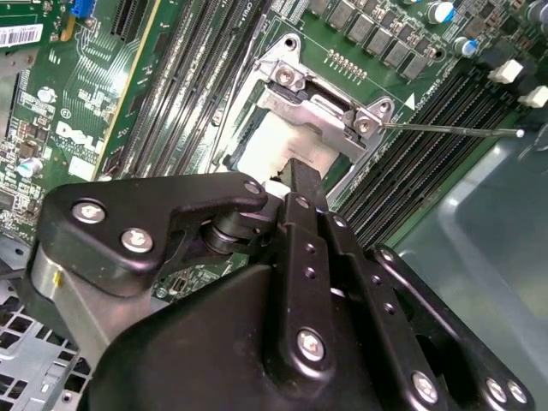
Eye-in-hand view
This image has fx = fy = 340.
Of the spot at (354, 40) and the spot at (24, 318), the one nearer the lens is the spot at (354, 40).
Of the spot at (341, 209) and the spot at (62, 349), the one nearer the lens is the spot at (341, 209).
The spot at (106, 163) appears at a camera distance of 16.3cm.
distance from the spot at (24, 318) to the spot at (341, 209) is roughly 24.1cm
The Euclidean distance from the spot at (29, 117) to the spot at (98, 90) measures 4.3cm.
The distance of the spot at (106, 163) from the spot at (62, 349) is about 16.5cm.
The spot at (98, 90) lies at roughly 16.9cm from the camera.
